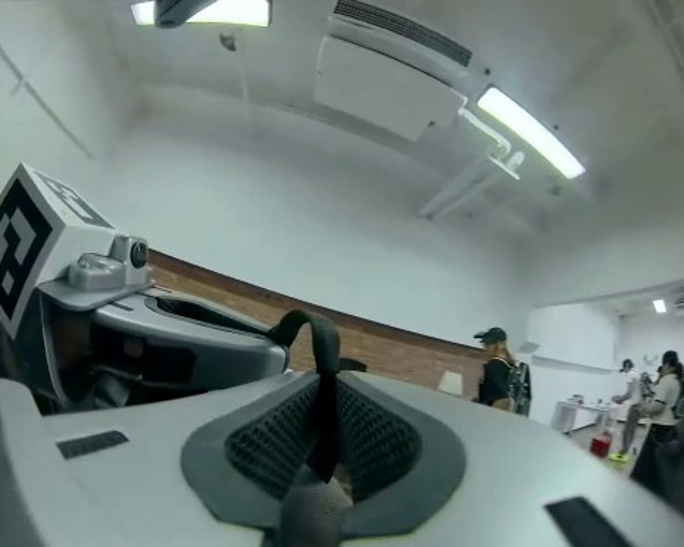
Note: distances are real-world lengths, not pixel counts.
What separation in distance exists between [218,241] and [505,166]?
8.779 feet

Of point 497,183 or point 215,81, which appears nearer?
point 215,81

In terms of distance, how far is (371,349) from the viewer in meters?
2.267

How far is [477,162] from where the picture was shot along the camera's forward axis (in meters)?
1.648

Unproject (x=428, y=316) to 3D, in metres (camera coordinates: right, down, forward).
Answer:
(0.973, 0.488, 2.411)

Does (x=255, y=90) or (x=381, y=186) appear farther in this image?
(x=381, y=186)

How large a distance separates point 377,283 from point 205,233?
1.839 metres

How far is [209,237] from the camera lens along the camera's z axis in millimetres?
2006

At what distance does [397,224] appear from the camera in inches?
97.17

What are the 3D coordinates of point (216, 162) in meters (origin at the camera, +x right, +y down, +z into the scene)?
(-1.375, -1.226, 2.102)

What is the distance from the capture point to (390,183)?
8.278 ft

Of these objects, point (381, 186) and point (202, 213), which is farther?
point (381, 186)

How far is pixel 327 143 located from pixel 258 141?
802mm

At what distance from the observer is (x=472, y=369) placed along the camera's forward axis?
2.516m

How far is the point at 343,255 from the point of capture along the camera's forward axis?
7.482ft

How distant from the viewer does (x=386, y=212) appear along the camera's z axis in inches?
96.62

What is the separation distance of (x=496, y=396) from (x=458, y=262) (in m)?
1.713
